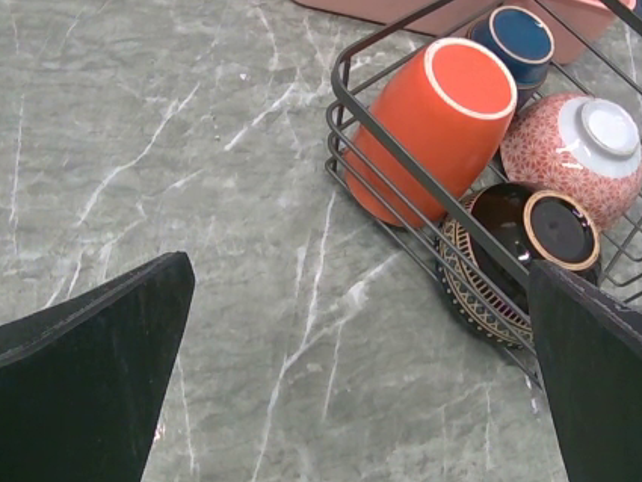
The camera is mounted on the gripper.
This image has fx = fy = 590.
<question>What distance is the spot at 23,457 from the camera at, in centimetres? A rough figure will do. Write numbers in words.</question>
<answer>Nine centimetres</answer>
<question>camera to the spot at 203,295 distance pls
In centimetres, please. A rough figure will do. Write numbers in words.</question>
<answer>Thirty-six centimetres</answer>
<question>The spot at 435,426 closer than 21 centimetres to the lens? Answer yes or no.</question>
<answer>No</answer>
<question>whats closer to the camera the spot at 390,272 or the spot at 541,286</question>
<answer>The spot at 541,286</answer>
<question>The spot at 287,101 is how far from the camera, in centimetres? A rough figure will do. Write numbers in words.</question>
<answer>Forty-three centimetres</answer>
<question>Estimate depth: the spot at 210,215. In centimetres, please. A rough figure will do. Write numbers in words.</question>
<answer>Thirty-eight centimetres</answer>
